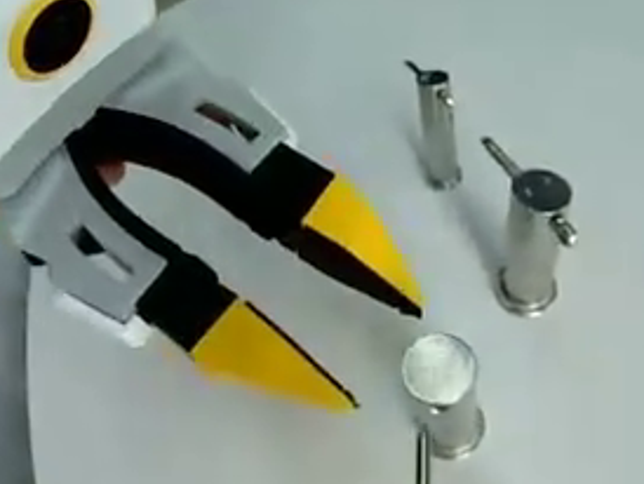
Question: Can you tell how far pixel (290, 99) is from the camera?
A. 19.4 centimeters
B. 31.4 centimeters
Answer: B

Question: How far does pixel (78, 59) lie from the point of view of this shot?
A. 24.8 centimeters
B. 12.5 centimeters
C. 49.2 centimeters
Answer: B

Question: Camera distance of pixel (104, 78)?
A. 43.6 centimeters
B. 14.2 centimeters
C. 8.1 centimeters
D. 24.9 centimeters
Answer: B

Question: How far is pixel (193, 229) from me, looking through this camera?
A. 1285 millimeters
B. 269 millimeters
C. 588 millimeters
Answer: B

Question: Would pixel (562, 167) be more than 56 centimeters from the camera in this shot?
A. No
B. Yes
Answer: A

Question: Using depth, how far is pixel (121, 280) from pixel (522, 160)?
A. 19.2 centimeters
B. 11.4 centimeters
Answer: A

